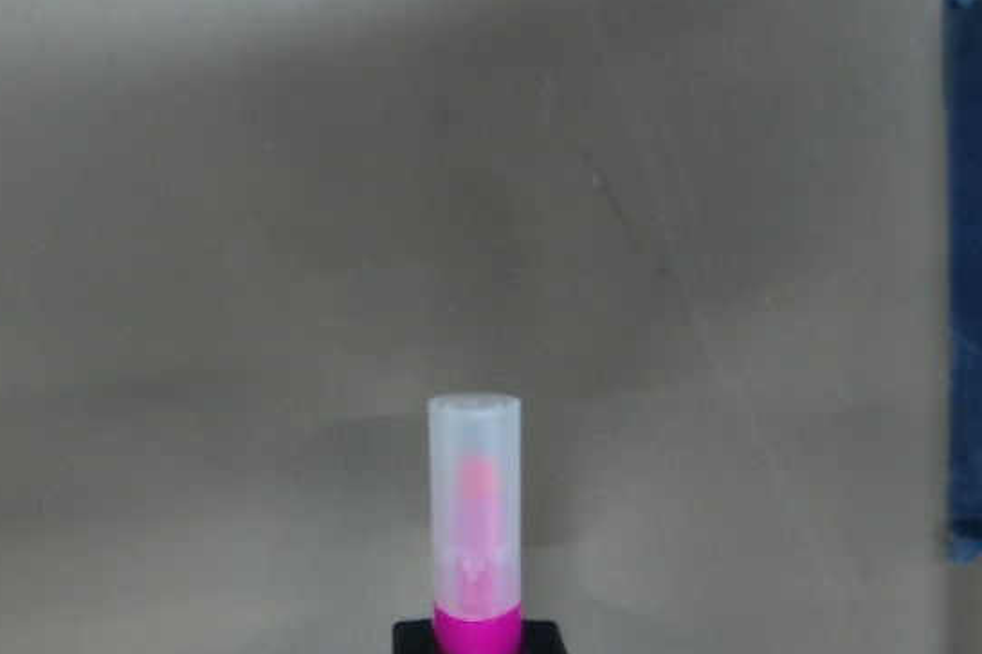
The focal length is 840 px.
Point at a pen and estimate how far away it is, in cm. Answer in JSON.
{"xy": [474, 427], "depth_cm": 14.3}
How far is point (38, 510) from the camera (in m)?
0.184
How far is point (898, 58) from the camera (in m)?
0.144
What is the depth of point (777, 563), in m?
0.167
